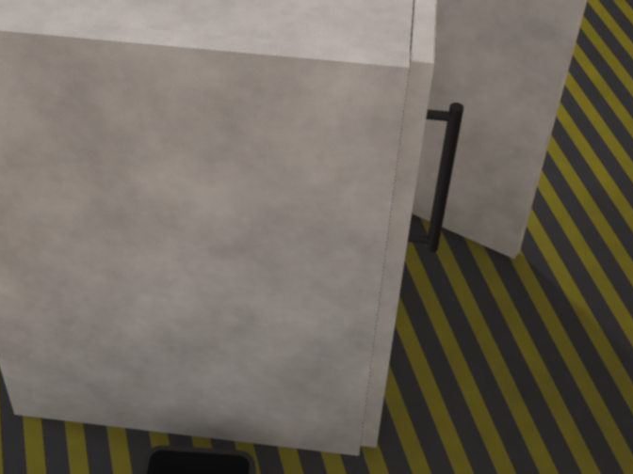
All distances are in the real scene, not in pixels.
What is the direct line distance between pixel (x=34, y=235) and pixel (x=334, y=106)?
Answer:
10.2 in
What is the direct line distance between pixel (x=149, y=386) and pixel (x=255, y=372)?
Answer:
3.9 in
What is the direct line distance between pixel (x=51, y=392) and pixel (x=541, y=313)?
Answer:
18.9 in
Find the depth of pixel (x=337, y=14).
Answer:
25.0 in
What's the range from the camera to pixel (x=255, y=372)?
Answer:
32.8 in
